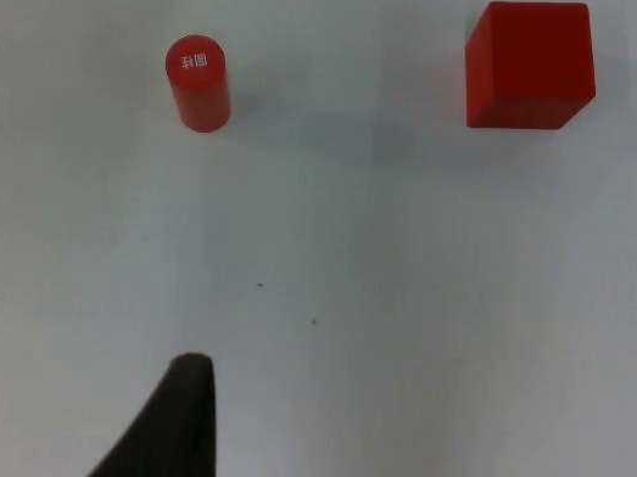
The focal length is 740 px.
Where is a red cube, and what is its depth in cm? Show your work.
Position in the image: (531, 63)
Endpoints: (464, 65), (593, 65)
Span in the image = 593 − 464 = 129 px
True span ≈ 6.6 cm
Distance = focal length × true span ÷ span in the image = 740 × 6.6 ÷ 129 = 37.9 cm
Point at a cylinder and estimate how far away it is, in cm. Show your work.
Position in the image: (200, 84)
Endpoints: (170, 87), (227, 80)
Span in the image = √((227 − 170)² + (87 − 80)²) = 57 px
True span ≈ 2.8 cm
Distance = focal length × true span ÷ span in the image = 740 × 2.8 ÷ 57 = 36.4 cm
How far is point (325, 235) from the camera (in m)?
0.395
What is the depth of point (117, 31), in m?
0.432
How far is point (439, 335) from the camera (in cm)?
37.8
